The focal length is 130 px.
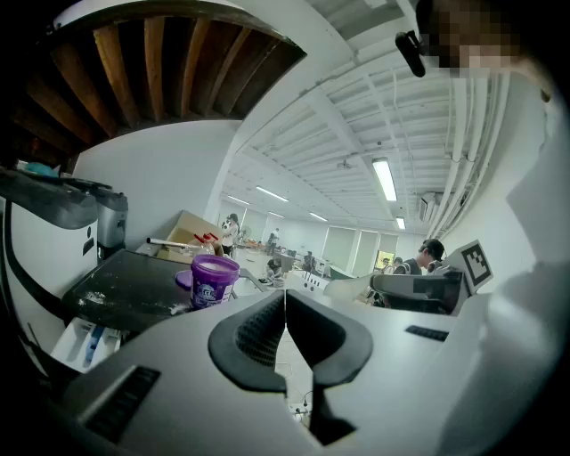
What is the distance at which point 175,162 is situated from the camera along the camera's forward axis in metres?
1.184

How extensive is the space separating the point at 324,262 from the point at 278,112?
16.574 feet

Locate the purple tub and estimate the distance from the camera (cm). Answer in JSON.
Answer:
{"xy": [214, 280], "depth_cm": 35.7}

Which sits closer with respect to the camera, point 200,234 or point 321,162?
point 200,234

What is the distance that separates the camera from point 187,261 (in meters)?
0.802

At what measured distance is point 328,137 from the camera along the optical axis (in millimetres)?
1670

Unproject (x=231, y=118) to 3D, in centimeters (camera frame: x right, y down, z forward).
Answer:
(-66.9, -137.2, 139.6)

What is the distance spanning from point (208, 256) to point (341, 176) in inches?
112.70

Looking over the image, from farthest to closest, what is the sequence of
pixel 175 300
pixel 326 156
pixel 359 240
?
pixel 359 240 → pixel 326 156 → pixel 175 300

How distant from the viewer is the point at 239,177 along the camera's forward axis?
405.4 cm

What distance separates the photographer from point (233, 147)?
1902 mm

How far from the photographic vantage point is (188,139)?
120.3 cm

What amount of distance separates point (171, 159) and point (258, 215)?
166.94 inches

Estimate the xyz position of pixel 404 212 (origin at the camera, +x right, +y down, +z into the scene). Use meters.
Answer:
(3.176, -0.350, 2.819)

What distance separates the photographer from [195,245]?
95.7 cm

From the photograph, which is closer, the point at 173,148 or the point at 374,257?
the point at 173,148

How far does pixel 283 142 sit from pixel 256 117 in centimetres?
82.7

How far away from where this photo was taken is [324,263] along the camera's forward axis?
201.55 inches
